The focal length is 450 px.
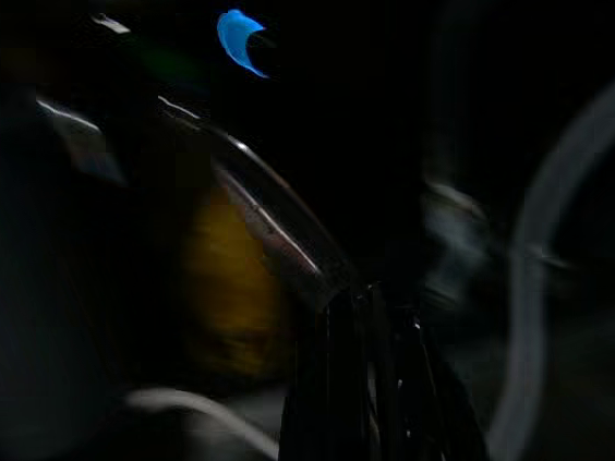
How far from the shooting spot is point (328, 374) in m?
0.08

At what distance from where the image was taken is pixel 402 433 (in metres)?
0.07

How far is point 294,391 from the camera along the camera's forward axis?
3.09 inches

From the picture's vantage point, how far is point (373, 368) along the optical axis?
0.266 feet

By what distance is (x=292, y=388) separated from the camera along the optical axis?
0.259 feet

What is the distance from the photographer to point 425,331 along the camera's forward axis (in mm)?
83
